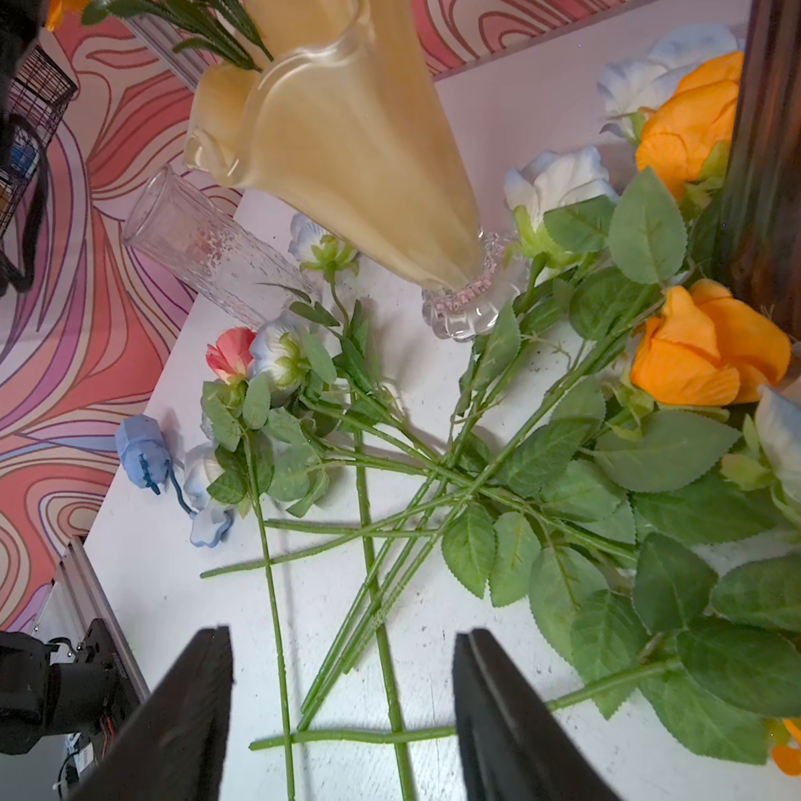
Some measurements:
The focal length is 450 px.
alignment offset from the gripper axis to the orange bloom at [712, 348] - 16.9 centimeters right, then 1.4 centimeters up
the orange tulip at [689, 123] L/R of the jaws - right
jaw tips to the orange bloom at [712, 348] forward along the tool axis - 13.7 centimeters
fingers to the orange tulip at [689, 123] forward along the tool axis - 21.7 centimeters
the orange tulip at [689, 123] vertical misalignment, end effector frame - 10.4 centimeters up
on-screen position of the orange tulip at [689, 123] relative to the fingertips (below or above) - above
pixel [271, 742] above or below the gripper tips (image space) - below
